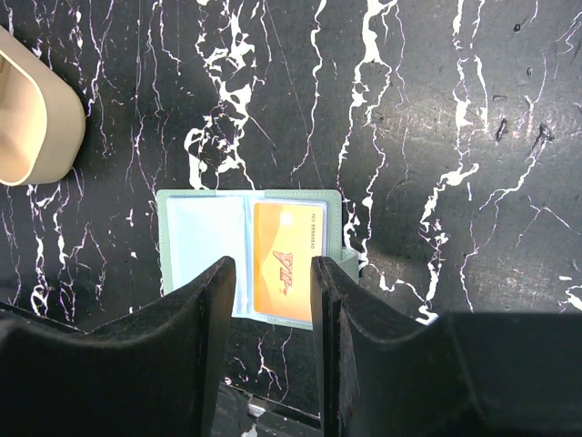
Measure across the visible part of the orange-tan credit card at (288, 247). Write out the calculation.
Actual size ~ 8.6 cm
Edges: (288, 204), (288, 318)
Apparent size = 318 - 204 = 114 px
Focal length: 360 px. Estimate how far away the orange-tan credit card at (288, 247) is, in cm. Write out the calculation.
Depth = focal length * actual size / apparent size = 360 * 8.6 / 114 = 27.2 cm
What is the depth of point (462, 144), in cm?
22.0
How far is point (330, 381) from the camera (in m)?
0.099
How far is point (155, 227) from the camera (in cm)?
31.6
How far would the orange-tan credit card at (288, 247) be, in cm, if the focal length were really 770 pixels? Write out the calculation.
Depth = focal length * actual size / apparent size = 770 * 8.6 / 114 = 58.1 cm
